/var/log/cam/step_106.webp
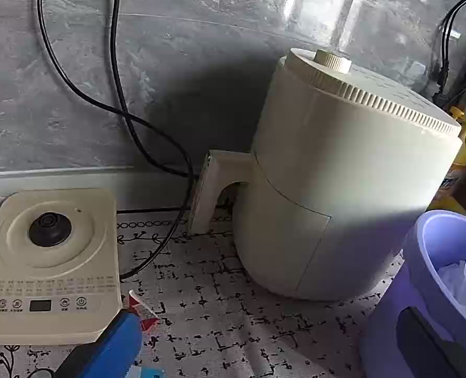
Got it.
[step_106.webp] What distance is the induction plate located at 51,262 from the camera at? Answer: About 30.8 cm.
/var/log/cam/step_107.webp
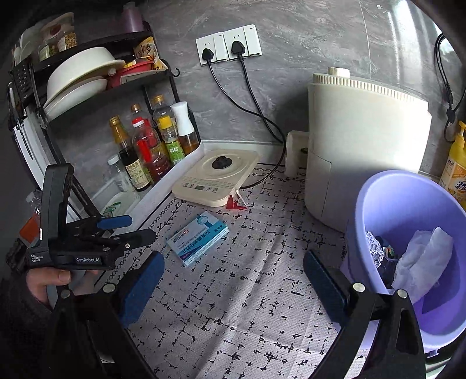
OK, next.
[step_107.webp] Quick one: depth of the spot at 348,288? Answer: About 6.5 cm.
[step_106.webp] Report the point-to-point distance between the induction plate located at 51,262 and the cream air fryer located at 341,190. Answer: About 30.9 cm.
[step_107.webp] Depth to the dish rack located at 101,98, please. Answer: About 27.3 cm.
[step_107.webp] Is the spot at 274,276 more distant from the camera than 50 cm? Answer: No.
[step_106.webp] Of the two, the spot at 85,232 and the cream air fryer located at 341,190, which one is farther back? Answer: The spot at 85,232.
